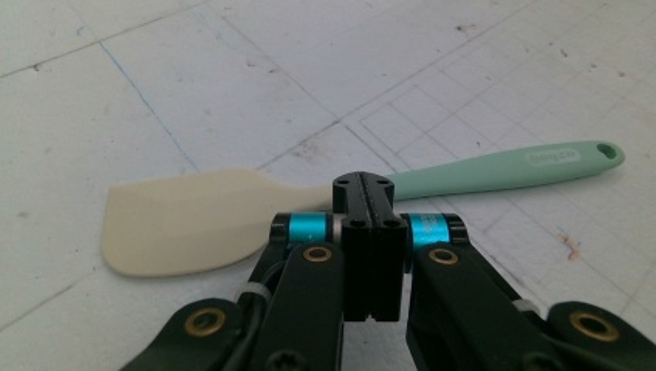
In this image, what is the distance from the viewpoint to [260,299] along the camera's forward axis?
0.06m

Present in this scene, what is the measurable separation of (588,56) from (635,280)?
0.13m

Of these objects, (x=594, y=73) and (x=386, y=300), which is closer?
(x=386, y=300)

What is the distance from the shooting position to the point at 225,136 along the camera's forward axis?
149mm

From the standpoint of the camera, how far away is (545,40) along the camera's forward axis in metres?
0.20

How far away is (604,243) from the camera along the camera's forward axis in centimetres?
12.7

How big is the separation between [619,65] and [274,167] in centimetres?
19.8

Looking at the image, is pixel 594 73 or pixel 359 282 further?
pixel 594 73

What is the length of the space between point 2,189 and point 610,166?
24.7cm

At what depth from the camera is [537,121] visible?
0.527 ft

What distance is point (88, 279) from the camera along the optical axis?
114mm

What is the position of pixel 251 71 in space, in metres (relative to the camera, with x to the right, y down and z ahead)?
(-0.040, -0.059, 0.173)

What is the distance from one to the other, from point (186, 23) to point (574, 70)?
220 millimetres

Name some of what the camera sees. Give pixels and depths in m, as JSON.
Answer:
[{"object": "spatula", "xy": [232, 215], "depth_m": 0.128}]

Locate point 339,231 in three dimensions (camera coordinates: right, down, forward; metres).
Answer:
(0.003, 0.011, 0.081)

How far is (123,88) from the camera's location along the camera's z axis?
0.16 metres

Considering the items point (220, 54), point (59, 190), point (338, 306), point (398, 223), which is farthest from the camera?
point (220, 54)

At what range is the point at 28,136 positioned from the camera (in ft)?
0.48
